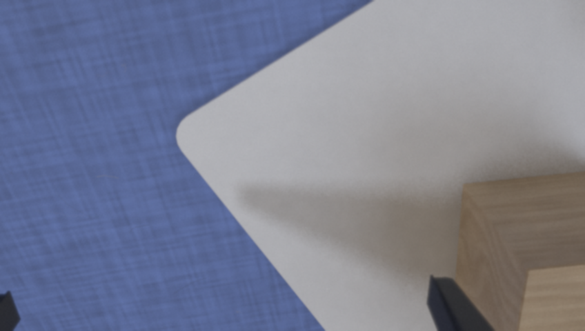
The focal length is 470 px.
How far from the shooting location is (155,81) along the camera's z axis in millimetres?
160

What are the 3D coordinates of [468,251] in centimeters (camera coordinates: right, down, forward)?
(6.9, 3.3, 18.2)

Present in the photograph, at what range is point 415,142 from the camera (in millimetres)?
173

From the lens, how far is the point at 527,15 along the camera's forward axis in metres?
0.154

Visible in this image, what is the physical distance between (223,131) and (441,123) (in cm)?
7.9

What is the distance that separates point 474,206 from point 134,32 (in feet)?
0.437

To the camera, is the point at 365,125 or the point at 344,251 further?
the point at 344,251

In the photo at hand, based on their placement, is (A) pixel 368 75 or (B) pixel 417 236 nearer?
(A) pixel 368 75

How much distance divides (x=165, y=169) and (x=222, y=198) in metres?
0.024

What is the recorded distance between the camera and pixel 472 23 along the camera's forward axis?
0.154m

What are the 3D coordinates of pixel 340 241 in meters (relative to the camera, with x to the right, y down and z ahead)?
(0.020, 0.031, 0.191)

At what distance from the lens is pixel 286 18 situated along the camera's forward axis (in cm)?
15.3

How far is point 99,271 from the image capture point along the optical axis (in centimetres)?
19.6

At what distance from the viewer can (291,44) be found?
0.514ft

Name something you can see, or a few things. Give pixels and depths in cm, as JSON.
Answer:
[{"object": "block", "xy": [525, 252], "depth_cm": 14.2}]

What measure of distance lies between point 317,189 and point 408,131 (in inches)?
1.59

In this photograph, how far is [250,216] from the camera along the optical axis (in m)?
0.184
